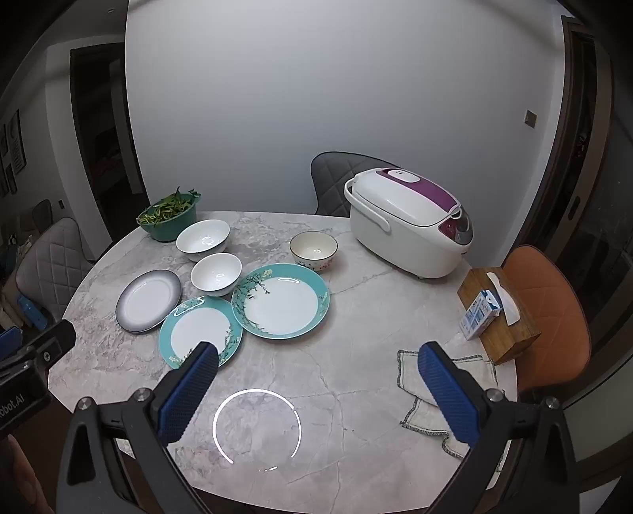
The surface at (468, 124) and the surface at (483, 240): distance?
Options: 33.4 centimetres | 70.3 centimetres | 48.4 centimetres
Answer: 70.3 centimetres
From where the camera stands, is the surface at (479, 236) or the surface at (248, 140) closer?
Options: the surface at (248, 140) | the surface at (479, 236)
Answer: the surface at (248, 140)
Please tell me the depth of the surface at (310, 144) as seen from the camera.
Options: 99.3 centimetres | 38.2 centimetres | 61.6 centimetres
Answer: 99.3 centimetres
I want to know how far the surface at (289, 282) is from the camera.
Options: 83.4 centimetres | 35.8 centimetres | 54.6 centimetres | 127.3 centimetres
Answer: 54.6 centimetres
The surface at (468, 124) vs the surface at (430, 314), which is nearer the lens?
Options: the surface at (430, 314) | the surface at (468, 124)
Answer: the surface at (430, 314)
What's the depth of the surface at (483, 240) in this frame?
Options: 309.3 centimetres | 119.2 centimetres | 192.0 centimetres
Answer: 119.2 centimetres
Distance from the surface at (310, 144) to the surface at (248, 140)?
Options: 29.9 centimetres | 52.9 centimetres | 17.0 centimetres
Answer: 29.9 centimetres
